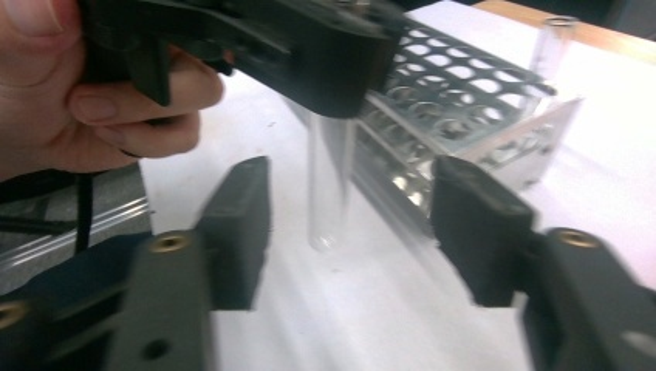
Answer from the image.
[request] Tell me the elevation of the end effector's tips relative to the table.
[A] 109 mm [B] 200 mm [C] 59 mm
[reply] [A] 109 mm
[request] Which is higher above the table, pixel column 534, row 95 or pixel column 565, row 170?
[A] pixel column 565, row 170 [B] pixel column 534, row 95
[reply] [B] pixel column 534, row 95
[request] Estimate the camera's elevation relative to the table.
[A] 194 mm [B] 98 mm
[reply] [A] 194 mm
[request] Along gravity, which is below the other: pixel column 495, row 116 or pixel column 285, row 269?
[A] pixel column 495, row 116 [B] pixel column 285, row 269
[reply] [B] pixel column 285, row 269
